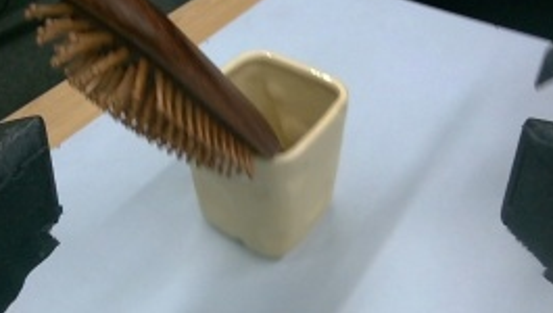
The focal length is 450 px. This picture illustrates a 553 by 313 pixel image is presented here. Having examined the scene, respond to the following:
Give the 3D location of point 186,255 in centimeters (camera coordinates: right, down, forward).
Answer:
(-6.5, 7.2, 32.4)

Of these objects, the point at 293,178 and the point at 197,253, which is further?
the point at 197,253

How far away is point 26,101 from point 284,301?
4.615ft

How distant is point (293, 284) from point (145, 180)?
0.150 m

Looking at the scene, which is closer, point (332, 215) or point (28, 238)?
point (28, 238)

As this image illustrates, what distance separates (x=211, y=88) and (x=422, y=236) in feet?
0.706

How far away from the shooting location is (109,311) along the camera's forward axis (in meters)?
0.296

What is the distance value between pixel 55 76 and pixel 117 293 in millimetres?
1402

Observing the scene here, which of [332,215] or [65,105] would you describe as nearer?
[332,215]

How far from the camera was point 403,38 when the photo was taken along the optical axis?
0.496 meters

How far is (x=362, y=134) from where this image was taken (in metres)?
0.404

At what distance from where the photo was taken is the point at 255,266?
320 mm

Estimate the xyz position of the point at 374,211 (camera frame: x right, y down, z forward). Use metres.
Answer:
(0.074, 0.042, 0.351)

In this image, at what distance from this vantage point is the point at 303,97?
0.305 metres

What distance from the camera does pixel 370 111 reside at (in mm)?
423

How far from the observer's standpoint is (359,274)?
31.6 cm

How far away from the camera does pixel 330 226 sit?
1.123ft
